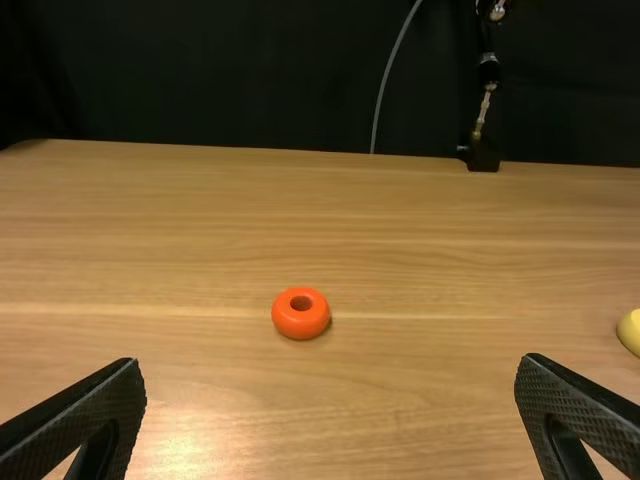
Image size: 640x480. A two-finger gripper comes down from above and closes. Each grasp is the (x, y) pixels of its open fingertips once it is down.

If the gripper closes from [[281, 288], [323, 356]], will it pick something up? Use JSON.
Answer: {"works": true}

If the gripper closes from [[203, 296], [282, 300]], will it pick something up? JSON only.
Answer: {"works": false, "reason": "finger_hits_object"}

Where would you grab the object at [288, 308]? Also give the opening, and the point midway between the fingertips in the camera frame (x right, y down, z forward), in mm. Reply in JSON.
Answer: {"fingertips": [[258, 317], [341, 321]], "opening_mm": 63, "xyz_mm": [-17, 62, 297]}

